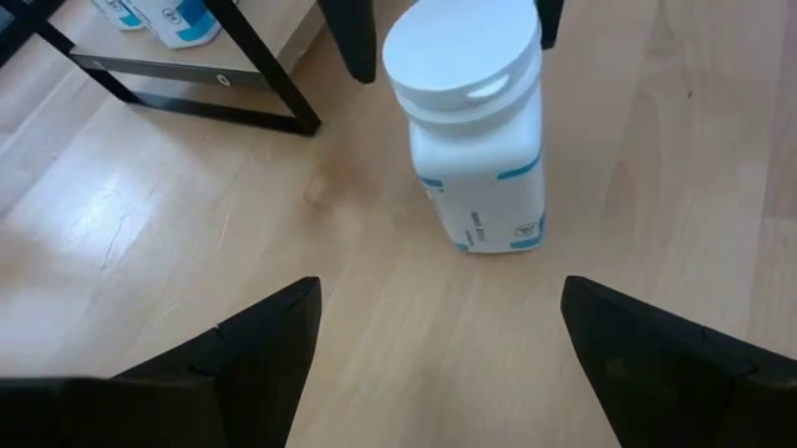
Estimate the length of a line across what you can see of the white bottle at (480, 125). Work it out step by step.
True span ≈ 3.5 cm
Opposite edges: (410, 127), (541, 124)
Apparent span = √((541 - 410)² + (127 - 124)²) = 131 px
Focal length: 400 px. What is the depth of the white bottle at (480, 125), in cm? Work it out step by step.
Depth = focal length · true span / apparent span = 400 · 3.5 / 131 = 10.7 cm
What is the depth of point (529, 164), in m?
0.11
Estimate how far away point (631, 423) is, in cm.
7.8
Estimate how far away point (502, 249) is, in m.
0.15
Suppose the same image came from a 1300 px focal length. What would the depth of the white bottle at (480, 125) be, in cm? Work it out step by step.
Depth = focal length · true span / apparent span = 1300 · 3.5 / 131 = 34.7 cm
